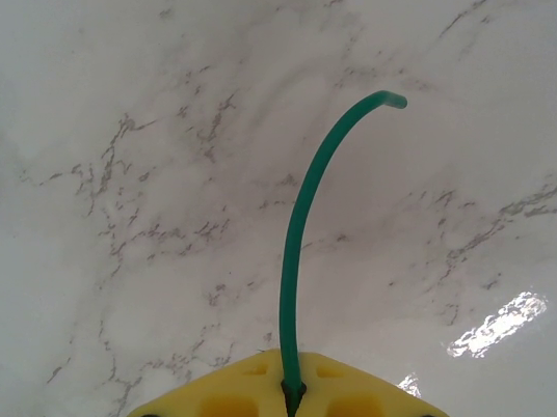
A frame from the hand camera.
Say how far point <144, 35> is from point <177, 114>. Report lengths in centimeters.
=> 2.6 cm
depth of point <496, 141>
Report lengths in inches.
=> The camera is 4.4 in from point <496, 141>.
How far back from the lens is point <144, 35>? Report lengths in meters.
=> 0.129 m or so.
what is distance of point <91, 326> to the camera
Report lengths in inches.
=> Its depth is about 5.6 in.
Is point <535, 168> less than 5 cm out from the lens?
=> no
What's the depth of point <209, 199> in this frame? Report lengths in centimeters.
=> 13.0 cm, roughly.
